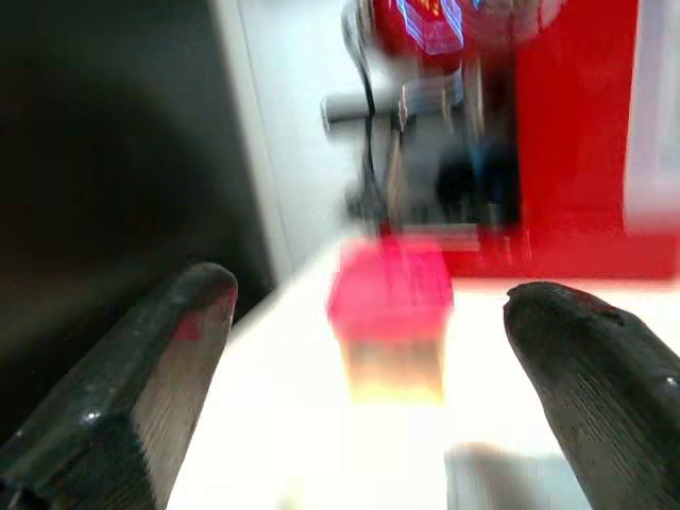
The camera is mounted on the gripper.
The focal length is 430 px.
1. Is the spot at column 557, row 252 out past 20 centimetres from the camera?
Yes
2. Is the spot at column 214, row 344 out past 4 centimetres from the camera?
Yes
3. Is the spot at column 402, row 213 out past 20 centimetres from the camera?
Yes
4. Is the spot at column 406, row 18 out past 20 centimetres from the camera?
Yes
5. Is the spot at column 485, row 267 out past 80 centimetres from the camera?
No
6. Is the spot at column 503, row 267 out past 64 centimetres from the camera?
No
